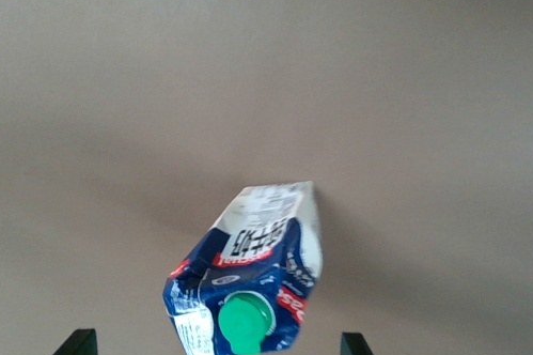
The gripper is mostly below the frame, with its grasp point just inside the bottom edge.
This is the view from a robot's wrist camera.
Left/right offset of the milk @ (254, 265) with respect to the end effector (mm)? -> About 14 mm right.
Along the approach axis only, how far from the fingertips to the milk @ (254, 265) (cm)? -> The milk @ (254, 265) is 10.3 cm ahead.
